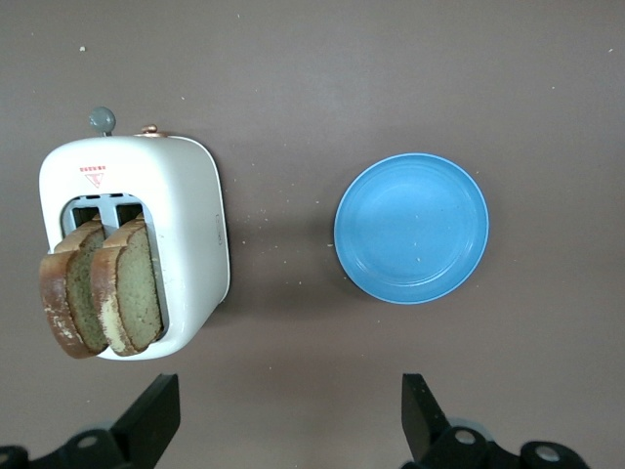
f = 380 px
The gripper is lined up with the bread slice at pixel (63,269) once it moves 18.5 cm left and 2.7 cm up.
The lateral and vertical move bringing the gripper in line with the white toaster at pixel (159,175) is 13.0 cm left and 10.3 cm up.
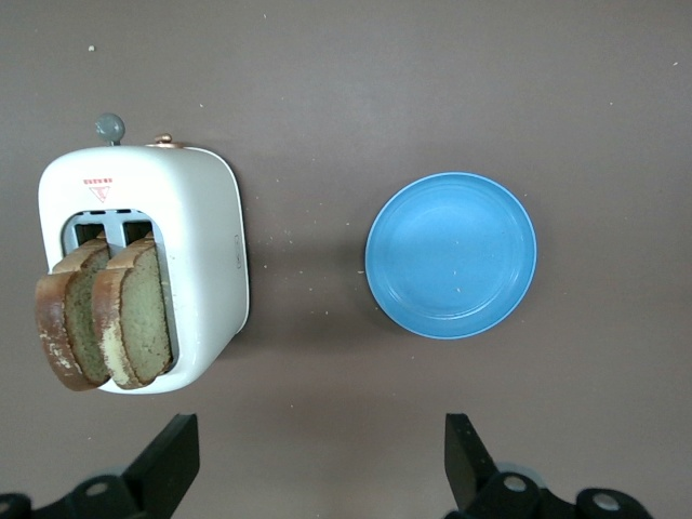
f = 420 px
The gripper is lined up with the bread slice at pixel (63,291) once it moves 19.2 cm left and 3.2 cm up.
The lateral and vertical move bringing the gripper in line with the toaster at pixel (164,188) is 13.9 cm left and 10.8 cm up.
